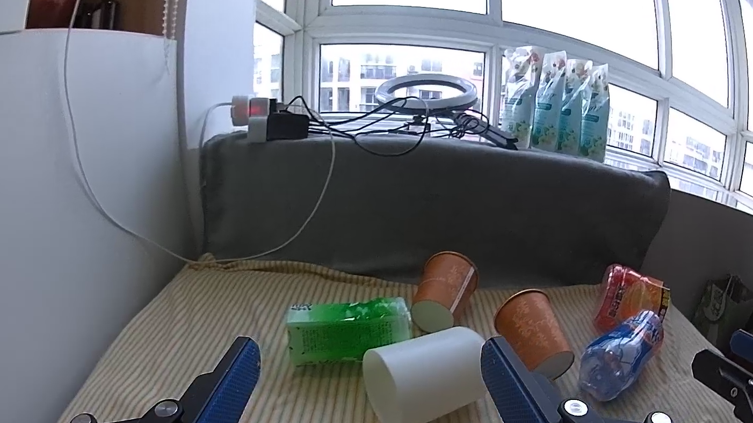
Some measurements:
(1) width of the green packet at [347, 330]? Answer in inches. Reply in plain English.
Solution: Side to side, the width of the green packet at [347, 330] is about 2 inches.
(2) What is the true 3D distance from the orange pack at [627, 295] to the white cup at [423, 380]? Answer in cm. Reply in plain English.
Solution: The vector from the orange pack at [627, 295] to the white cup at [423, 380] has a length of 30 centimeters.
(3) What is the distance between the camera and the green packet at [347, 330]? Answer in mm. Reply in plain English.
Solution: The green packet at [347, 330] lies at roughly 298 millimeters from the camera.
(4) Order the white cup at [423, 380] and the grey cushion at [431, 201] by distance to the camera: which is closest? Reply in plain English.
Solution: Checking the white cup at [423, 380] against the grey cushion at [431, 201], the one with less depth is the white cup.
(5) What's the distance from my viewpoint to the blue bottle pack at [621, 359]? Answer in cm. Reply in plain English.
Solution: The blue bottle pack at [621, 359] appears at a camera distance of 23 centimeters.
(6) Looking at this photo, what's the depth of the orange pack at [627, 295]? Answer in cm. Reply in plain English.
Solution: From where the picture was taken, the orange pack at [627, 295] is about 32 centimeters away.
